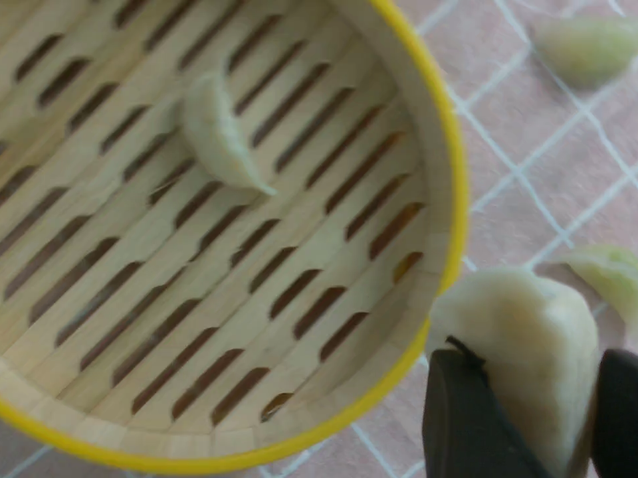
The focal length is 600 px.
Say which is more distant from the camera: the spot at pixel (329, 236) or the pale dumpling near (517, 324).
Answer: The spot at pixel (329, 236)
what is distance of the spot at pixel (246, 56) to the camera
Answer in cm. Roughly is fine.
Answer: 26 centimeters
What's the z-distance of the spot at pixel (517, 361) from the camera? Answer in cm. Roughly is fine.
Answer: 10 centimeters
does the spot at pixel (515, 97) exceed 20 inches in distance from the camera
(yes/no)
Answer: No
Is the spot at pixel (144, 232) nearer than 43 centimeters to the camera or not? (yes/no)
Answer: Yes
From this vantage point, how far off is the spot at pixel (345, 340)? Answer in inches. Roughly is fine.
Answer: 10 inches
